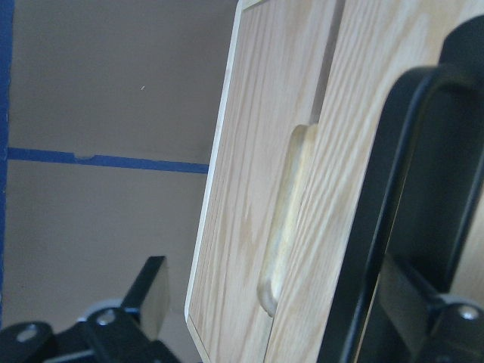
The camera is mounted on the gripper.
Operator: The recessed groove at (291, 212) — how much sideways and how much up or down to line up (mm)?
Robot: 14mm to the right and 4mm up, roughly.
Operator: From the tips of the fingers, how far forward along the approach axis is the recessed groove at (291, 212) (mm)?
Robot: Around 67mm forward.
